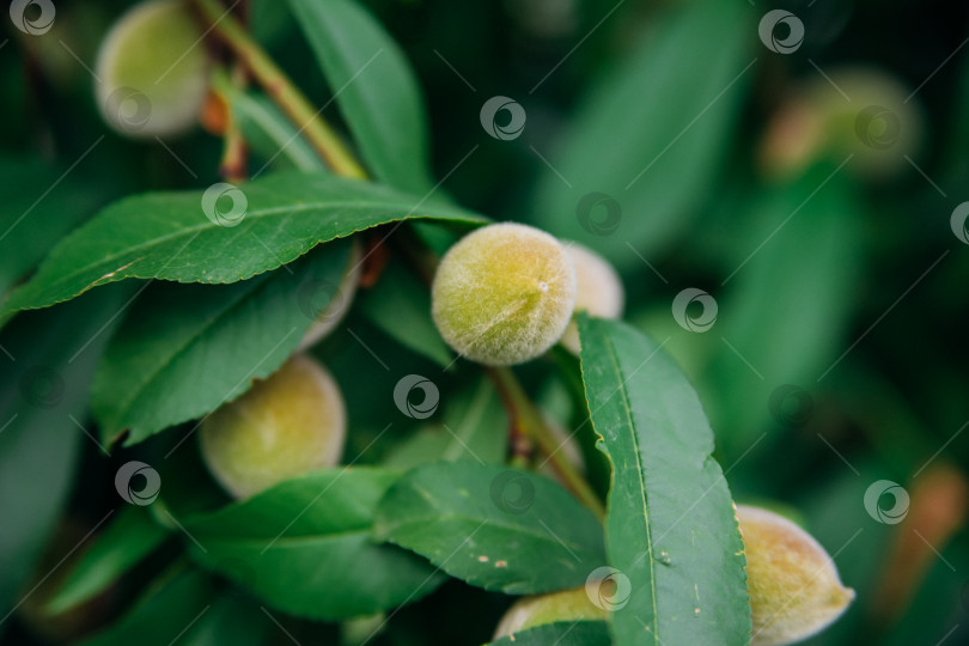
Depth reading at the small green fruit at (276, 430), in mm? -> 213 mm
